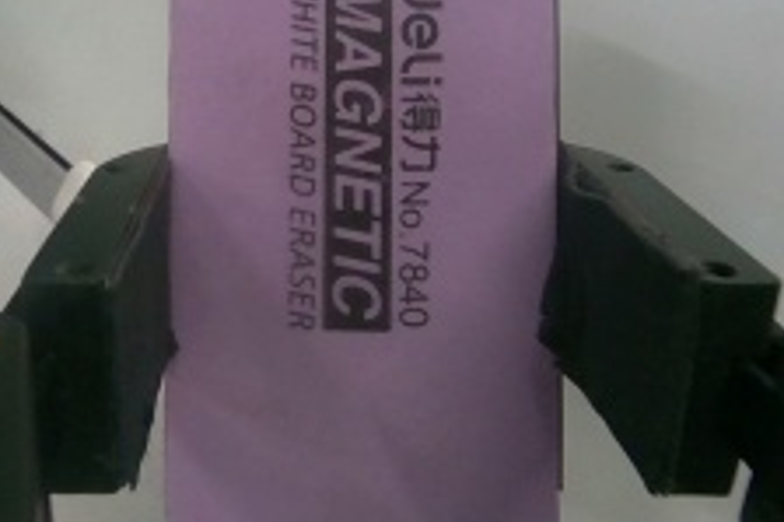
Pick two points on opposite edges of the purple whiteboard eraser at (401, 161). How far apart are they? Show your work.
Actual size ≈ 4.4 cm
Opposite edges: (173, 161), (554, 161)
Apparent size = 554 − 173 = 381 px
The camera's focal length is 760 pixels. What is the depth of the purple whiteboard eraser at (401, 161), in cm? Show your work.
Distance from the camera = focal length × actual size ÷ apparent size = 760 × 4.4 ÷ 381 = 8.8 cm
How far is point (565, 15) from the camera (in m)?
0.17
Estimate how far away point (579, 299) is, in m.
0.08
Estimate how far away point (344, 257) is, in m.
0.09
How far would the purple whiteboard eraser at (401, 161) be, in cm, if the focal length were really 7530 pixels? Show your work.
Distance from the camera = focal length × actual size ÷ apparent size = 7530 × 4.4 ÷ 381 = 87.0 cm
